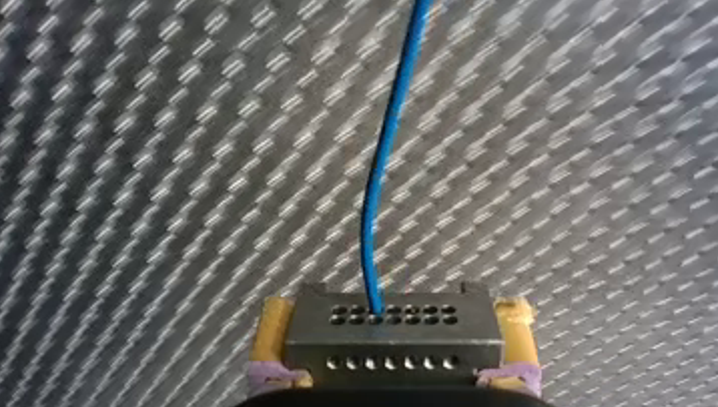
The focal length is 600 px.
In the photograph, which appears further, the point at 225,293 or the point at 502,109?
the point at 225,293

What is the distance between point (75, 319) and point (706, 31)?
1.191ft

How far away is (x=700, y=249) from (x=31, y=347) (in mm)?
398

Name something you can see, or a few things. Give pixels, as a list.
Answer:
- connector [392, 337]

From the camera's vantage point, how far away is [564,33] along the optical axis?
256mm

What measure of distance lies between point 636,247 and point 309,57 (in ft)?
0.659

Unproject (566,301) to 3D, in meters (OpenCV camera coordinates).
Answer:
(0.122, 0.058, 0.347)

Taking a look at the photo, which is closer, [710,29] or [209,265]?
[710,29]

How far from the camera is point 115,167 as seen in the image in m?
0.301

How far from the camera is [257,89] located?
27.5 cm

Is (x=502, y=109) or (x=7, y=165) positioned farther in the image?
(x=7, y=165)

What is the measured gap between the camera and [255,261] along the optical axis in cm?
33.5

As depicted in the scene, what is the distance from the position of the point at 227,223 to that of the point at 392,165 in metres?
0.093

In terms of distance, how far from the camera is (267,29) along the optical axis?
260mm

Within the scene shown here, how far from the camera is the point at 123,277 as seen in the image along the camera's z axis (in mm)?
344

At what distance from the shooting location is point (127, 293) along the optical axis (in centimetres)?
35.1

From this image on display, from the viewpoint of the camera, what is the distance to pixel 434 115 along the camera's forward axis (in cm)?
28.0

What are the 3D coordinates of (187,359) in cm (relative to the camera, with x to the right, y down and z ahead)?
(-10.8, 9.9, 38.4)
